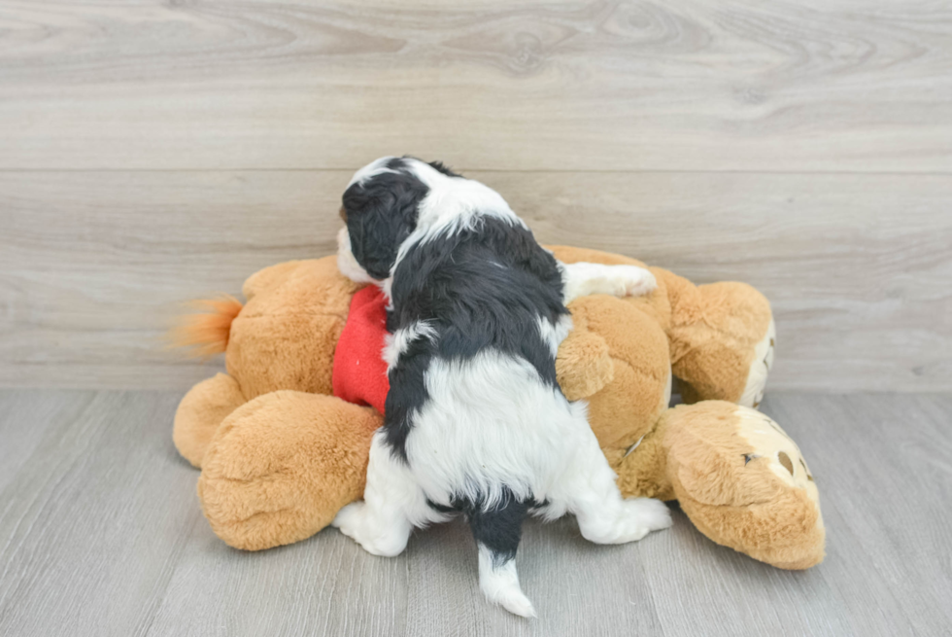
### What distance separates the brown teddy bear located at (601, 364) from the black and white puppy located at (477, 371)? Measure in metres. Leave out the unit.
0.084

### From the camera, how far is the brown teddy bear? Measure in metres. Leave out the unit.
0.536

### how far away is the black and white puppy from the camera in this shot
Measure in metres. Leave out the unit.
0.502

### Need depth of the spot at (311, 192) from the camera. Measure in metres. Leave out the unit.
0.683

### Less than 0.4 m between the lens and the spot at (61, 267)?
no

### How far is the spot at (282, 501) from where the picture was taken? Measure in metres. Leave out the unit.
0.557

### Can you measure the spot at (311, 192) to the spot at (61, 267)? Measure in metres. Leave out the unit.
0.225

